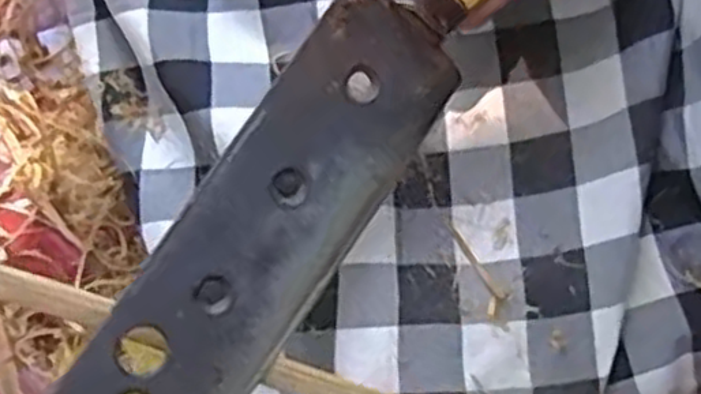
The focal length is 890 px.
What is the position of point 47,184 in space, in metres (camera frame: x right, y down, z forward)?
(-0.196, -0.009, 0.587)

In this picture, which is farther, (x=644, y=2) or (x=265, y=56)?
(x=265, y=56)

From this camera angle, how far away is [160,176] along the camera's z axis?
1.548ft

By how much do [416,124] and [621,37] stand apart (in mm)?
120

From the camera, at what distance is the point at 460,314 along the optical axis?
409mm

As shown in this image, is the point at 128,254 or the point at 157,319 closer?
the point at 157,319

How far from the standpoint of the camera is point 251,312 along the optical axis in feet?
1.220

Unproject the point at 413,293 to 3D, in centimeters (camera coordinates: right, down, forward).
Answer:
(2.9, 4.4, 41.1)

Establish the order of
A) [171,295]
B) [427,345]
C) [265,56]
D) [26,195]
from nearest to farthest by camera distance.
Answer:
[171,295] → [427,345] → [265,56] → [26,195]

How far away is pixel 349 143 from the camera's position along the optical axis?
1.224ft

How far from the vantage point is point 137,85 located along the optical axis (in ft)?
1.588

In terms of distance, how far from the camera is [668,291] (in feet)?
1.345

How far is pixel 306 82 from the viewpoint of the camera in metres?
0.366

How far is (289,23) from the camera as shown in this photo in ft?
1.518

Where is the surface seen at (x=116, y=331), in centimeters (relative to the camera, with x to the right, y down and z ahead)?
(-9.1, 5.2, 35.5)

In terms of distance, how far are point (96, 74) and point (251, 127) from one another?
175mm

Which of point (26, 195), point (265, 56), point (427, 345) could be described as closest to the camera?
point (427, 345)

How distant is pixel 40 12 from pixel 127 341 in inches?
13.31

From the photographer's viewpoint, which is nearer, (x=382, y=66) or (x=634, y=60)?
(x=382, y=66)

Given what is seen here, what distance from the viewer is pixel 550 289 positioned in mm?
408

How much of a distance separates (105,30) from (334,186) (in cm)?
19.9

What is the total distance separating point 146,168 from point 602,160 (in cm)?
23.4

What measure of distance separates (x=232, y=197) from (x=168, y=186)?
0.116m
